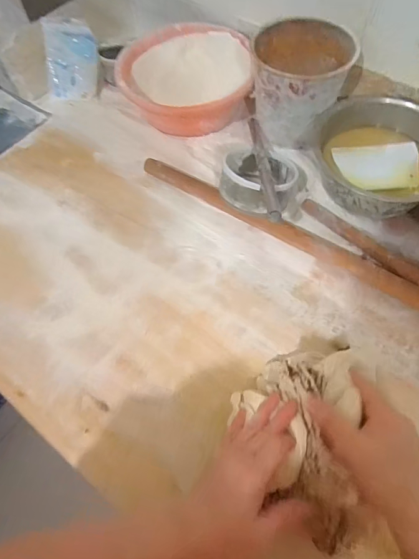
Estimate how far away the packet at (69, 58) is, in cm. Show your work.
Opposite edges: (67, 19), (77, 99)
Physical size ≈ 17.2 cm
Apparent size = sqrt((77 - 67)^2 + (99 - 19)^2) = 81 px
Focal length ≈ 380 px
Distance from the camera = focal length * physical size / apparent size = 380 * 17.2 / 81 = 80.7 cm
